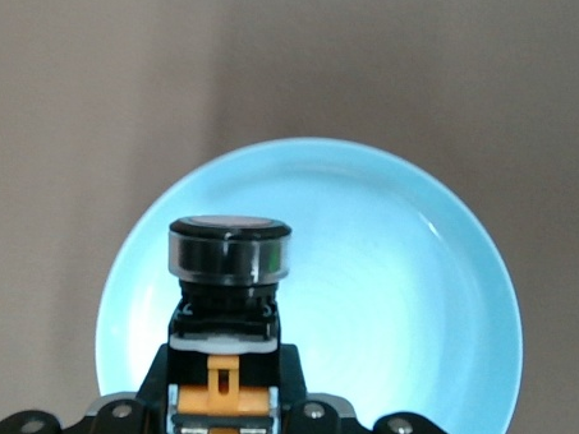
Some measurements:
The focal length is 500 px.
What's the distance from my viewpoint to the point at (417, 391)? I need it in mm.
232 millimeters
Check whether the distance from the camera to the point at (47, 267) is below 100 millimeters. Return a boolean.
False
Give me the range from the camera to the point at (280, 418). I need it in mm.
127 millimeters
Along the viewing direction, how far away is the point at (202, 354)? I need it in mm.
126 millimeters
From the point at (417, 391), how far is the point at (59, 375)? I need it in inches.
6.6 inches
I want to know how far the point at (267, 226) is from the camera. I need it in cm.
13.4 centimeters
